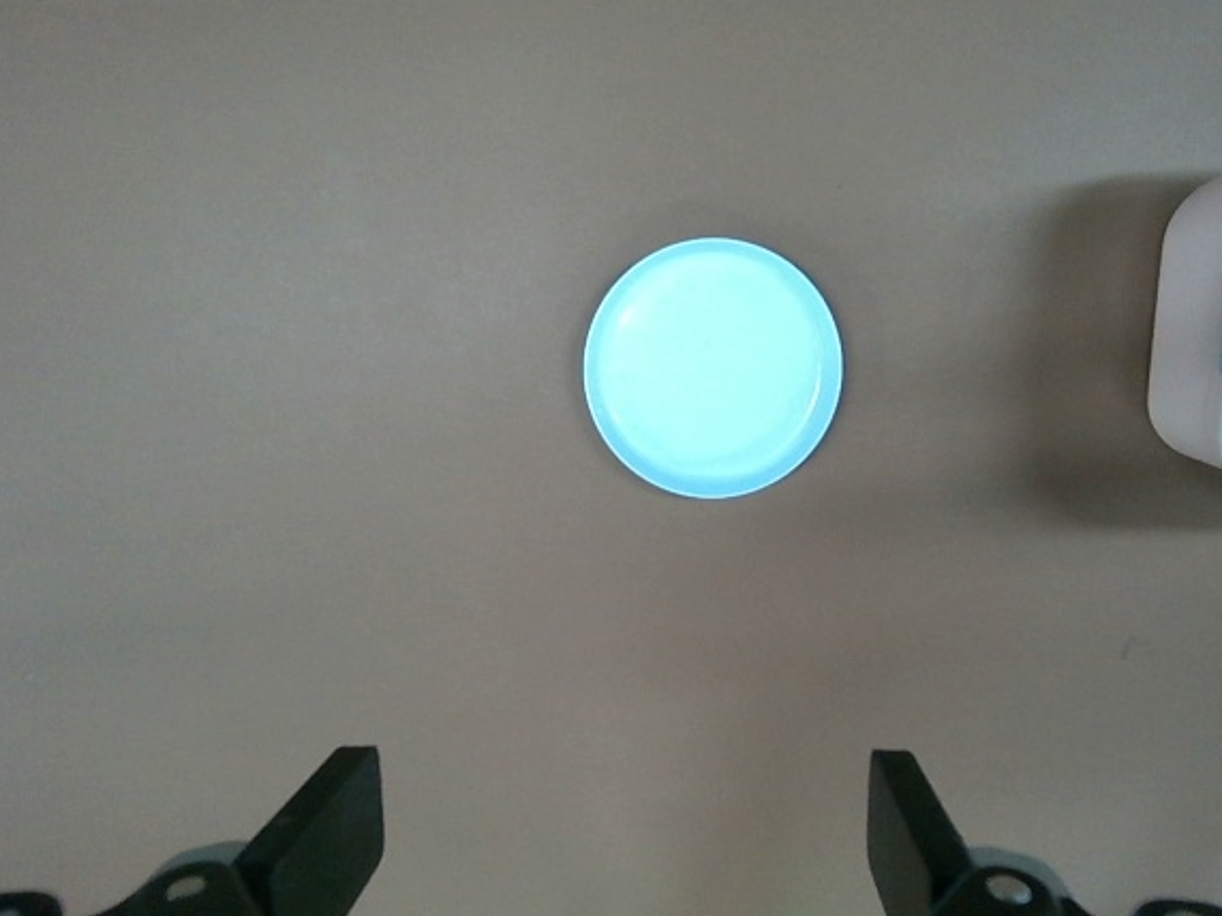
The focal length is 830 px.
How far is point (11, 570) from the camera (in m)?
0.655
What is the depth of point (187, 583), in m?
0.655
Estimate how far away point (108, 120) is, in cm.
58.9
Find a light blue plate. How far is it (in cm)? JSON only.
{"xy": [713, 364], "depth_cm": 60.9}
